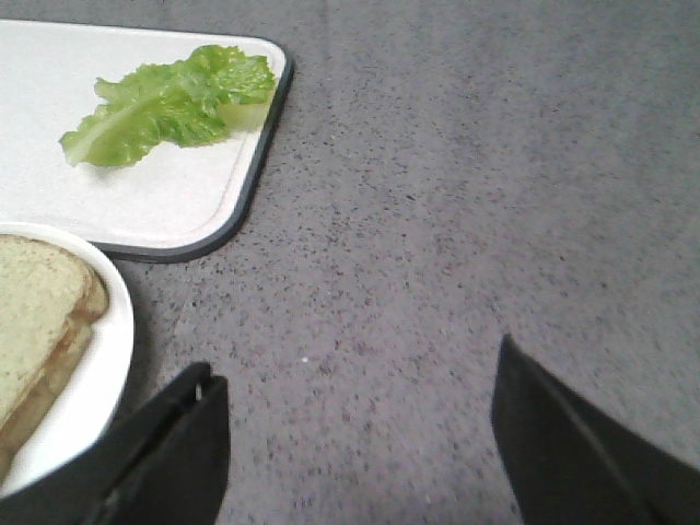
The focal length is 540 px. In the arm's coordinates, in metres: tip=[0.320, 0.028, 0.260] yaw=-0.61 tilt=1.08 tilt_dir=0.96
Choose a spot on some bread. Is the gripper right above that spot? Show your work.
Bread: at (51, 294)
Going straight down, the gripper lands: below the image
Gap right in the image ≈ -0.155 m
Gap up in the image ≈ 0.114 m
Image right, in the arm's axes = (cos(yaw), sin(yaw)) = (cos(-0.61), sin(-0.61)) = (0.820, -0.573)
Image up, in the arm's axes = (-sin(yaw), cos(yaw)) = (0.573, 0.820)
Move = gap right × image right + gap up × image up = -0.155 × (0.820, -0.573) + 0.114 × (0.573, 0.820) = (-0.062, 0.182) m
Goal = tip + move = (0.320, 0.028) + (-0.062, 0.182) = (0.258, 0.210) m
Length of the move = √((-0.062)² + 0.182²) = 0.192 m
Lined up (within 0.02 m)? 0.192 ≥ 0.02, so no
